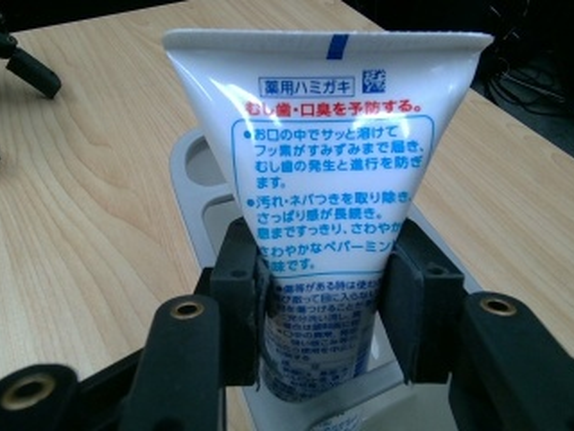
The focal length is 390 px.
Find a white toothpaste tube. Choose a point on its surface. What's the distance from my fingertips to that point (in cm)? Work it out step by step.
Where the fingertips would meet: pixel (318, 238), depth ≈ 11.2 cm
White toothpaste tube: pixel (323, 106), depth ≈ 7.5 cm
Ahead = object depth - fingertip depth = 7.5 - 11.2 = -3.7 cm
Right of the fingertips ≈ -0.2 cm
Down from the fingertips ≈ -2.7 cm
Distance = √(ahead² + right² + down²) = √((-3.7)² + (-0.2)² + (-2.7)²) = 4.6 cm
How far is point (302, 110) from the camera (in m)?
0.07
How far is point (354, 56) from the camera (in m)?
0.07
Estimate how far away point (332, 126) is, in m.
0.07
